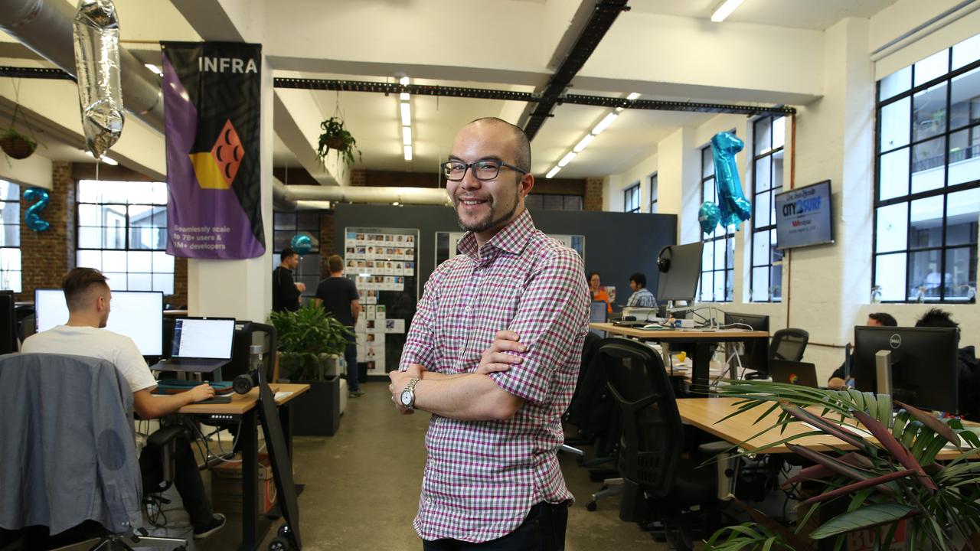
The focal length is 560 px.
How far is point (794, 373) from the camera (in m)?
3.166
